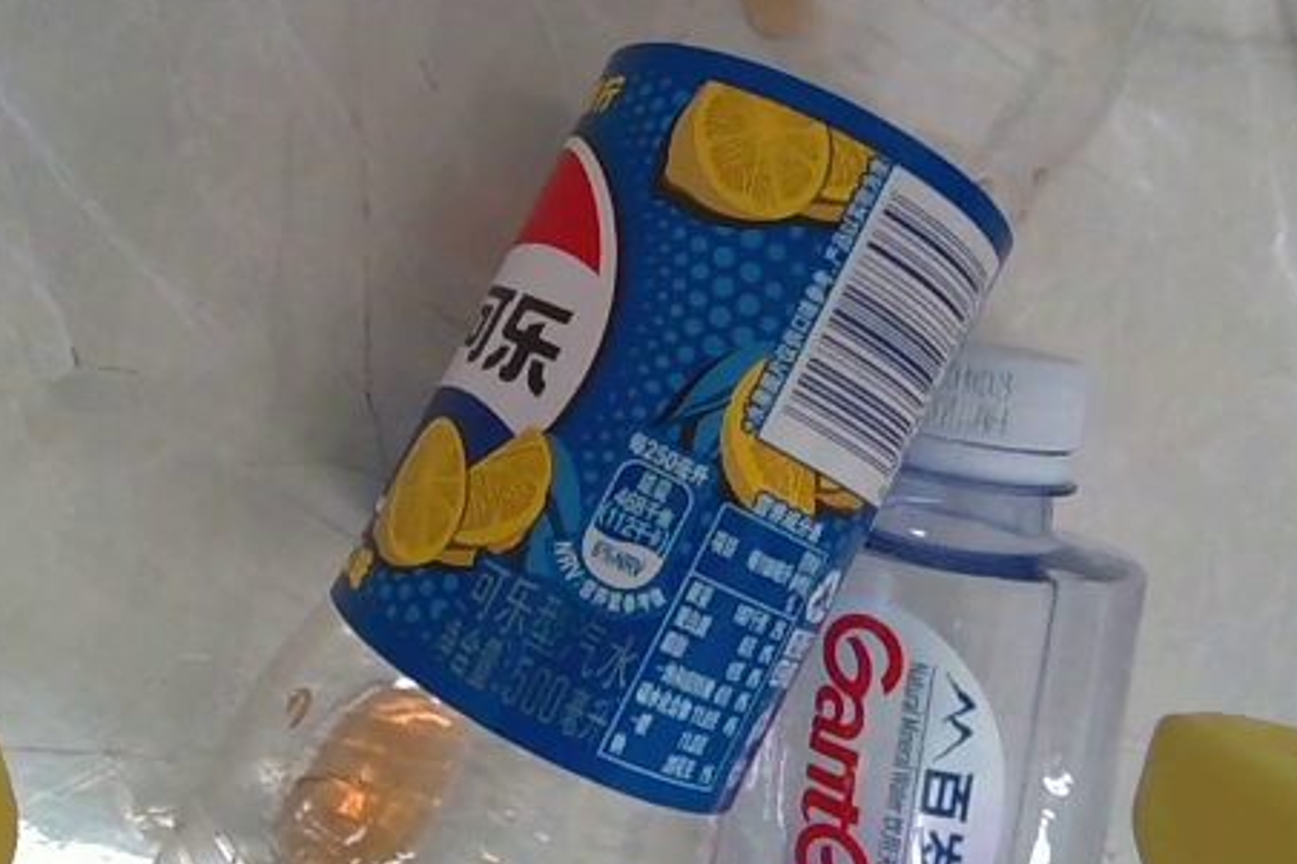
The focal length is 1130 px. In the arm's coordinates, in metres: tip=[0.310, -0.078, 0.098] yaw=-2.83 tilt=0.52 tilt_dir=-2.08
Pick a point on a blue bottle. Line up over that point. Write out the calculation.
Blue bottle: pixel (652, 492)
Going straight down, the gripper lands at: (472, 664)
Offset right in the image ≈ 0.019 m
Offset up in the image ≈ 0.017 m
Image right, in the arm's axes = (cos(yaw), sin(yaw)) = (cos(-2.83), sin(-2.83)) = (-0.952, -0.307)
Image up, in the arm's axes = (-sin(yaw), cos(yaw)) = (0.307, -0.952)
Move = offset right × image right + offset up × image up = 0.019 × (-0.952, -0.307) + 0.017 × (0.307, -0.952) = (-0.013, -0.022) m
New position = tip + move = (0.310, -0.078) + (-0.013, -0.022) = (0.297, -0.100) m
Distance to move = √((-0.013)² + (-0.022)²) = 0.026 m
Lined up already (within 0.02 m)? 0.026 ≥ 0.02, so no
